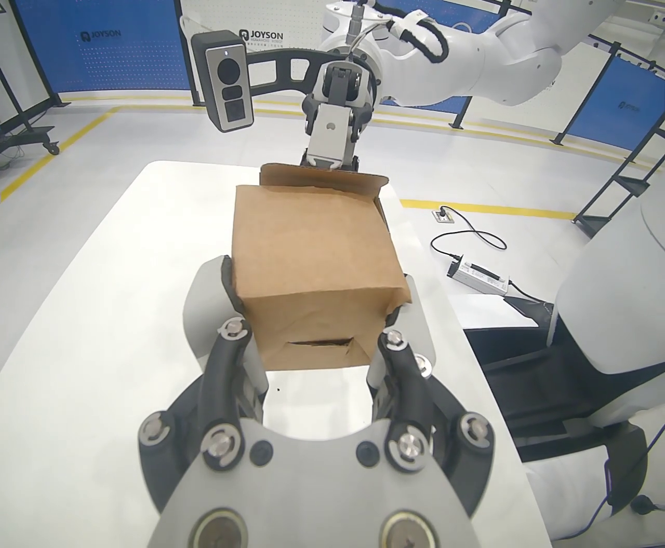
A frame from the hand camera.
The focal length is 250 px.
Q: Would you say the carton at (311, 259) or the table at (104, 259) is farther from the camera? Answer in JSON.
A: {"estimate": "table"}
